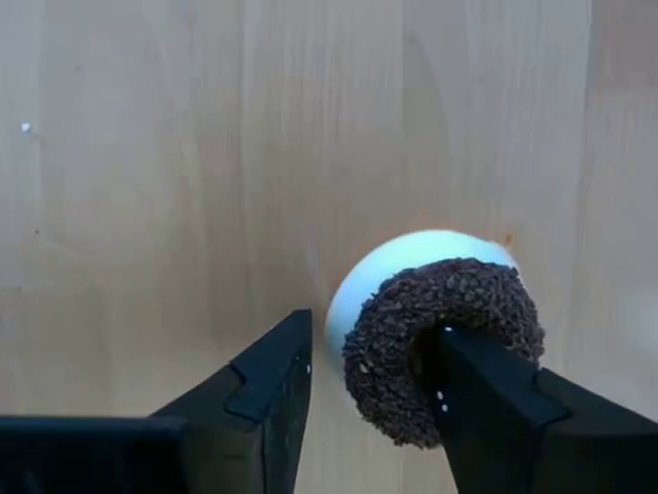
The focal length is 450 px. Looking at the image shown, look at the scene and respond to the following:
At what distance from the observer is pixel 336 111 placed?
0.108m

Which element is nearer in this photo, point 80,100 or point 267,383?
point 267,383

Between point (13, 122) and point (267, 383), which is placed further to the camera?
point (13, 122)

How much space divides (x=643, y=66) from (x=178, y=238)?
0.132 m

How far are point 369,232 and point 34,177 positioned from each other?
8.0 centimetres

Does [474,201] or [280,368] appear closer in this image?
[280,368]

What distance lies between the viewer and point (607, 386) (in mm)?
144

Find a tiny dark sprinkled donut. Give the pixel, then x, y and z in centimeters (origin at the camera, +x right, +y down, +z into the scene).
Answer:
[383,343], at (1.1, 2.0, 9.1)

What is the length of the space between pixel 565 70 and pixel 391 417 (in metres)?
0.100

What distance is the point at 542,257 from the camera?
0.129m

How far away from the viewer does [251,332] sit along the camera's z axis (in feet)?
0.376

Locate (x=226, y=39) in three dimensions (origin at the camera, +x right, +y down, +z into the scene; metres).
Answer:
(-0.023, -0.047, 0.099)

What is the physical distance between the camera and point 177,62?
98mm

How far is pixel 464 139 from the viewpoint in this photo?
117 mm

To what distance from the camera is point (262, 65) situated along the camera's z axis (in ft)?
0.335

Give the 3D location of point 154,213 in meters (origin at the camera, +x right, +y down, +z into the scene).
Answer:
(-0.041, -0.008, 0.103)

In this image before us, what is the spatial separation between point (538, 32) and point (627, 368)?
0.106 m

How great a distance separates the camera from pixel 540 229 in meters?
0.127
